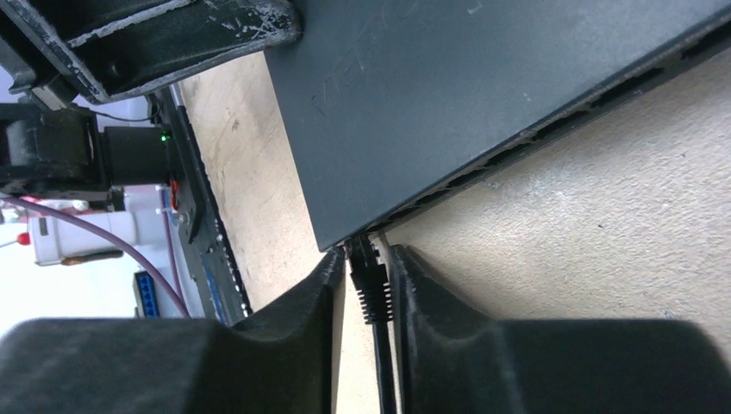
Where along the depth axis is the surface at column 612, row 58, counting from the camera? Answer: 6.5 cm
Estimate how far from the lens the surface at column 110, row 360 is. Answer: 3.1 cm
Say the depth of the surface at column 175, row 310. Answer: 54.7 cm
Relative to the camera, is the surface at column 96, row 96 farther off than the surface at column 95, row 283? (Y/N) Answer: N
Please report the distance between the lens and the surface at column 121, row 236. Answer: 74.7 cm
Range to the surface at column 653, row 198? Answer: 8.4 cm
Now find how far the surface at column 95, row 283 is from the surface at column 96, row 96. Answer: 136.3 cm
